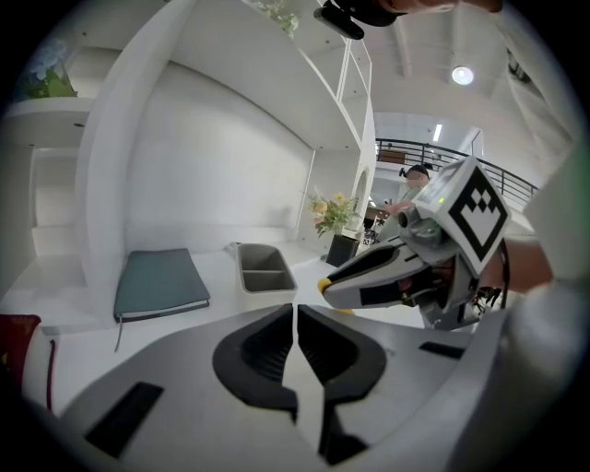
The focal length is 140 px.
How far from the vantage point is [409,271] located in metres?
0.087

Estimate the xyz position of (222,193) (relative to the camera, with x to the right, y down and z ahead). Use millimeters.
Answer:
(-224, -134, 397)

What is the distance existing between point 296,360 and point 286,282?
0.417 ft

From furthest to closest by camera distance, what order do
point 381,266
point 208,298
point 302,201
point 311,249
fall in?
point 302,201
point 311,249
point 208,298
point 381,266

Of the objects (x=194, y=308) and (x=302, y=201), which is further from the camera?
(x=302, y=201)

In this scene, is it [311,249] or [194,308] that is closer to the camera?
[194,308]

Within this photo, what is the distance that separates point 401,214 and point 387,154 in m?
4.808

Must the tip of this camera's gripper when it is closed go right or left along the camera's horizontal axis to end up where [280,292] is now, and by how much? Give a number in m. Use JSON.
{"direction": "left", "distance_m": 0.028}

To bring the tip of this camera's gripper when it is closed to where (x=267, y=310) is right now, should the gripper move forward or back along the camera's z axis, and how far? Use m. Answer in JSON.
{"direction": "back", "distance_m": 0.019}

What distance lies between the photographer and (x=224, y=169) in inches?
14.81

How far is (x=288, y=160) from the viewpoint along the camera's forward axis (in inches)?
22.13

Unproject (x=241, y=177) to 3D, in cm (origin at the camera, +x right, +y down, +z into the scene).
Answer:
(-17.5, -19.7, 43.2)

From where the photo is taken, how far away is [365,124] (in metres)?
0.496

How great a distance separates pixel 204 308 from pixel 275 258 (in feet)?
0.544

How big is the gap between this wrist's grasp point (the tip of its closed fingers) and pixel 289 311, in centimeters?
2.0

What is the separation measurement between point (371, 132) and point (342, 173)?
1589 mm

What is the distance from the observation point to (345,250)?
0.506 meters

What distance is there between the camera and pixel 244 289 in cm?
17.9

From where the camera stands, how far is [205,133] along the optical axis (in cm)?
29.3

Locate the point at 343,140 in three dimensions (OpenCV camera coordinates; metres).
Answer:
(0.203, -0.395, 0.491)

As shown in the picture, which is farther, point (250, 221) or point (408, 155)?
point (408, 155)

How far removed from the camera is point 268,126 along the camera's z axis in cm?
43.2

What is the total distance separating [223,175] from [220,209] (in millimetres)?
107

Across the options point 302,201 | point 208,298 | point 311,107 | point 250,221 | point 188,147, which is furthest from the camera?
point 302,201

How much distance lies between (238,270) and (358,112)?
0.807 m

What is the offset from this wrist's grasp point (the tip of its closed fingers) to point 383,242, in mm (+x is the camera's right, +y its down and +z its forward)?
(110, -44, 57)

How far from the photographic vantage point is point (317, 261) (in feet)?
1.796
